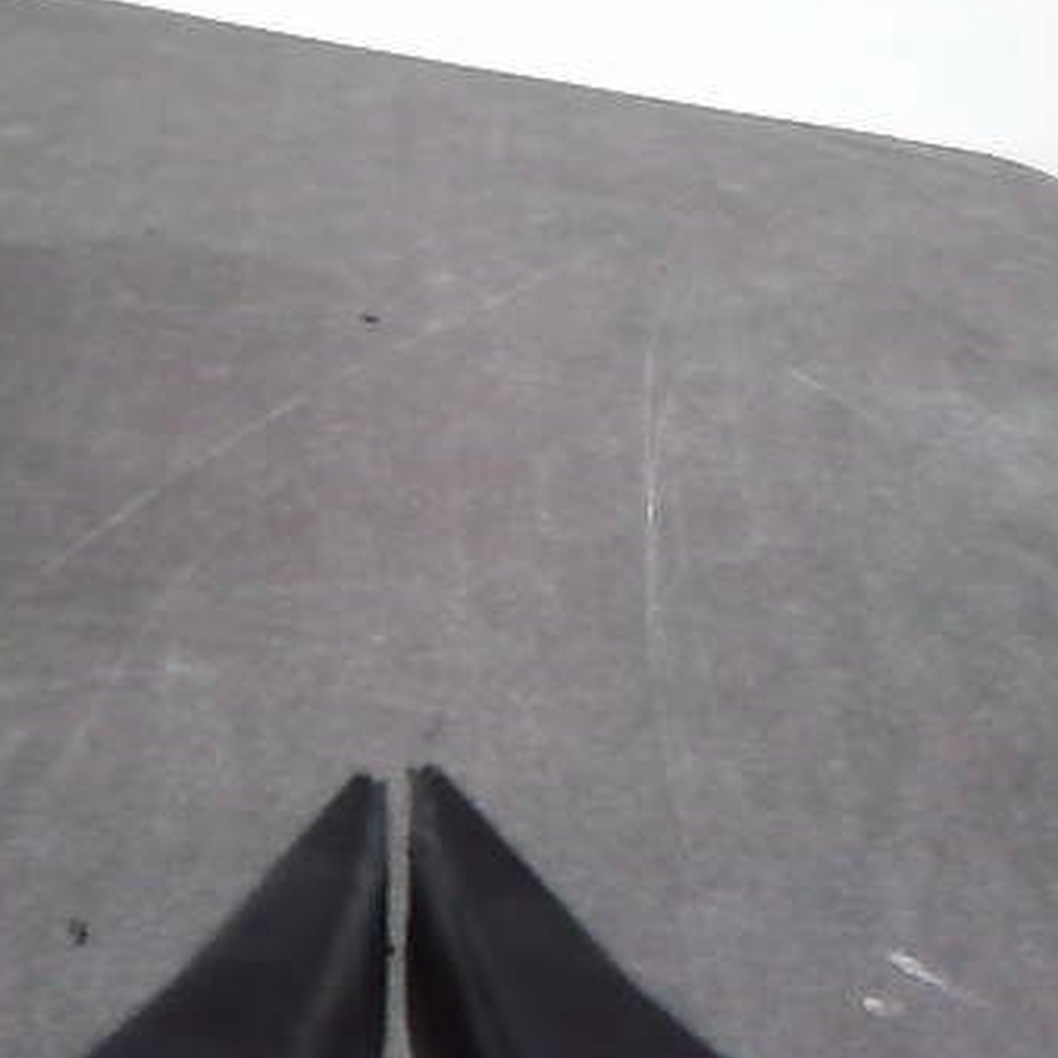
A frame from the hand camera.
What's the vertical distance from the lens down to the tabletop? 203 millimetres
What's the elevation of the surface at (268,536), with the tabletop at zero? 0 millimetres
